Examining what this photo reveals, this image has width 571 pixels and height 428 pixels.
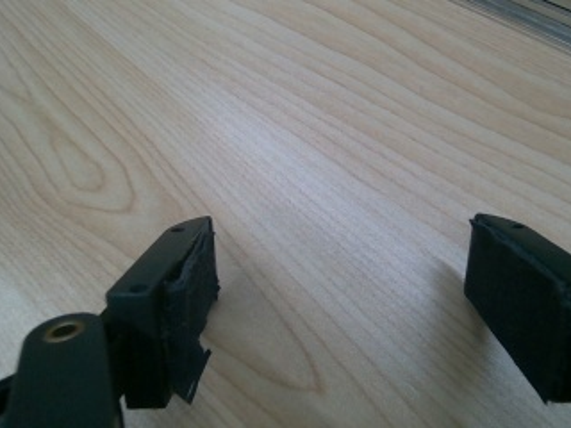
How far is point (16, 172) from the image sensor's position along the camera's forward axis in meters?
0.131

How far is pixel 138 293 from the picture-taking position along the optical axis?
6.3cm

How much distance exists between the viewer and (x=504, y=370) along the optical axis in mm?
92

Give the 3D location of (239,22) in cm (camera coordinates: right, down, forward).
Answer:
(-1.9, -8.2, 16.7)

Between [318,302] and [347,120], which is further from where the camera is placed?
[347,120]

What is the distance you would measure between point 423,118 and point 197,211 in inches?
3.30

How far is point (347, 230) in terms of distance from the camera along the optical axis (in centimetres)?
11.4

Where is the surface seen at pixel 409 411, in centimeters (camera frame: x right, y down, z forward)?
(2.9, 4.7, 8.9)

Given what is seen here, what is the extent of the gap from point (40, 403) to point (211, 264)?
46 mm

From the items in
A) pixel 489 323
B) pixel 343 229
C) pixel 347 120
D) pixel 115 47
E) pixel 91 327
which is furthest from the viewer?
pixel 115 47

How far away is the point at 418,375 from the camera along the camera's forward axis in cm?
9.3

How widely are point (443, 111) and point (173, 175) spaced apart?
0.096m

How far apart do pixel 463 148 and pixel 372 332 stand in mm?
70

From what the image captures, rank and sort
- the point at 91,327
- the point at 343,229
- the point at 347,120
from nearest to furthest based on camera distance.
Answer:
the point at 91,327 < the point at 343,229 < the point at 347,120

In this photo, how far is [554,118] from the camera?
0.431 feet

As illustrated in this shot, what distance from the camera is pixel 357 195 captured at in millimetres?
120

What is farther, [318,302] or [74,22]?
[74,22]

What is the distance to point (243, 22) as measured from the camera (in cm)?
16.6

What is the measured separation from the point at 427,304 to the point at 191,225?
0.064 metres

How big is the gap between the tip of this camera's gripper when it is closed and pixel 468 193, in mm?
44

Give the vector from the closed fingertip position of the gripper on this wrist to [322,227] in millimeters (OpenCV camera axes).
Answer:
(-5, -5, 3)

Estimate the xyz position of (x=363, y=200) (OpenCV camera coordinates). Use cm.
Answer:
(2.4, -0.4, 11.9)

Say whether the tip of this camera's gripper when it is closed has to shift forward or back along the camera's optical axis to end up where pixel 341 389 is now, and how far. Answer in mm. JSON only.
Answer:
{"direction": "back", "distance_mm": 19}

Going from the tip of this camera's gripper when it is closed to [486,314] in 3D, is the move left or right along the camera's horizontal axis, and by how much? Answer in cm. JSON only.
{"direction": "right", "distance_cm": 3.2}

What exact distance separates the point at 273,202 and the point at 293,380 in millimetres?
52

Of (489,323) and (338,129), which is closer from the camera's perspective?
(489,323)

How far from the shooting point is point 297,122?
0.136 metres
